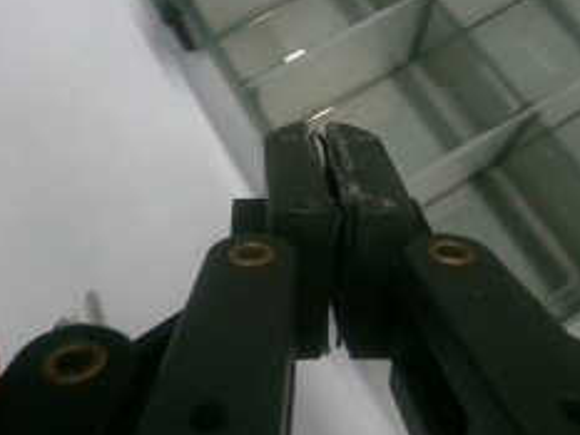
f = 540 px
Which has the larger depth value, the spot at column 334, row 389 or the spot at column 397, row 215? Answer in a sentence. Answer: In this photo, of the spot at column 334, row 389 and the spot at column 397, row 215, the more distant one is the spot at column 334, row 389.
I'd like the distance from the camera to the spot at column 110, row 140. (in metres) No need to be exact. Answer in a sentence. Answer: The spot at column 110, row 140 is at a depth of 0.20m.
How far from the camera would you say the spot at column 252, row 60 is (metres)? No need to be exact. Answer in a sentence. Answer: The photo places the spot at column 252, row 60 at a depth of 0.20m.
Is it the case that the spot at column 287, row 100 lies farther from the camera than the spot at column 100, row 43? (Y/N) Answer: N
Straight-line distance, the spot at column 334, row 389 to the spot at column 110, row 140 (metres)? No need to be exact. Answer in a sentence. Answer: Between the spot at column 334, row 389 and the spot at column 110, row 140, the distance is 0.12m.
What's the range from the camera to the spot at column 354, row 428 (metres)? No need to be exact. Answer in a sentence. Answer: Along the camera's viewing axis, the spot at column 354, row 428 is 0.17m out.
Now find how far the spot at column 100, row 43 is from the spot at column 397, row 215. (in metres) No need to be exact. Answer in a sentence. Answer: The real-world distance between the spot at column 397, row 215 and the spot at column 100, row 43 is approximately 0.17m.
